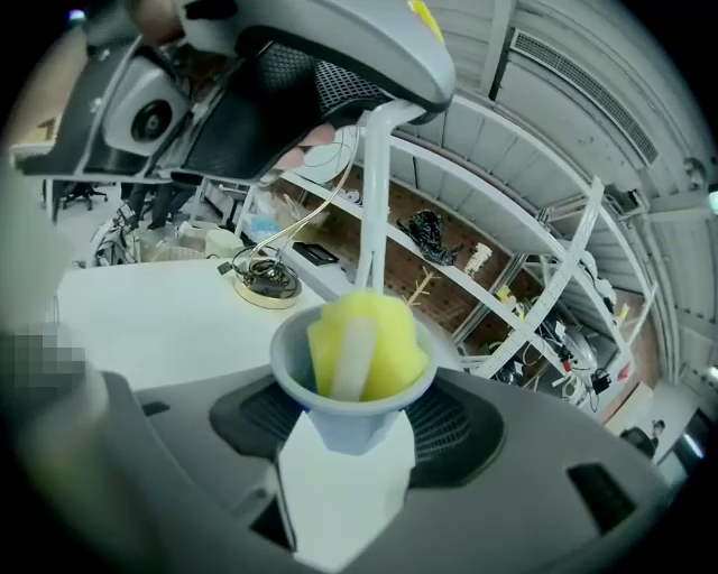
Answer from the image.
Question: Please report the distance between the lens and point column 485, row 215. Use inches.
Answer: 35.4 inches.

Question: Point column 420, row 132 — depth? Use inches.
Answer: 43.3 inches.

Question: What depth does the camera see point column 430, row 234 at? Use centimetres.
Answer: 76.3 centimetres.

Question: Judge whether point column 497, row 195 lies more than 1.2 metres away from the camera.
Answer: No.

